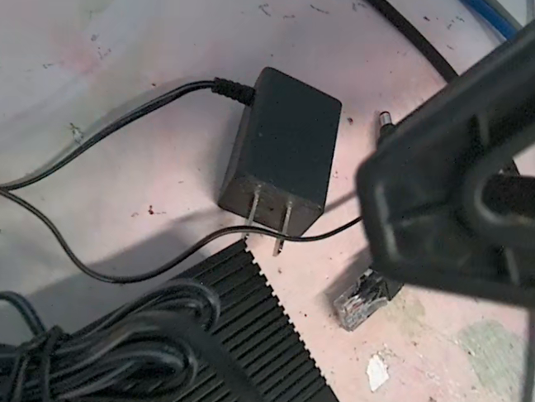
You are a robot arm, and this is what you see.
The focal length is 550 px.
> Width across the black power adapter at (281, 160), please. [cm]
4 centimeters
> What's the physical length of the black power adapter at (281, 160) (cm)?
5 centimeters
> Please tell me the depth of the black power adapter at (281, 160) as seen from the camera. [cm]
20 centimeters
